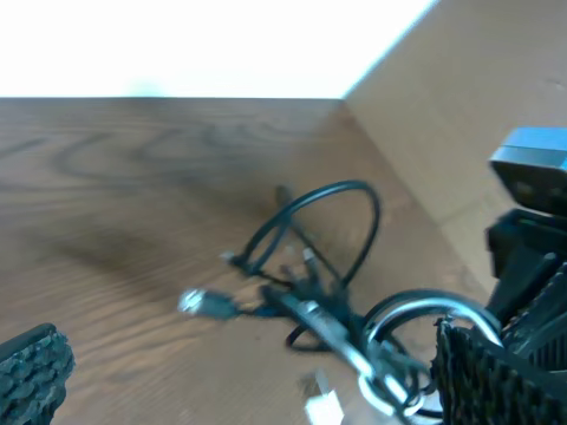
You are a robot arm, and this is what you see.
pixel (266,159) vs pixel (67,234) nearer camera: Pixel (67,234).
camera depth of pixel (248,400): 41 centimeters.
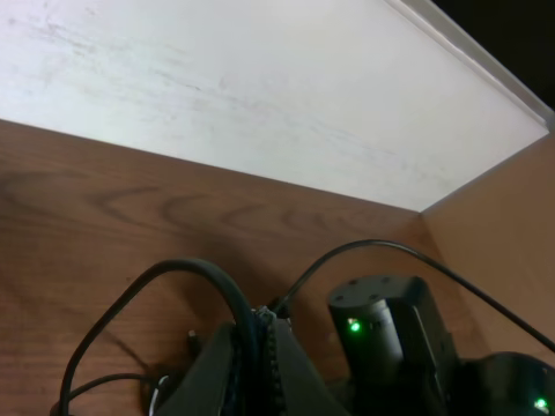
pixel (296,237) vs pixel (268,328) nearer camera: Pixel (268,328).
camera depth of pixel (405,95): 63 centimeters.
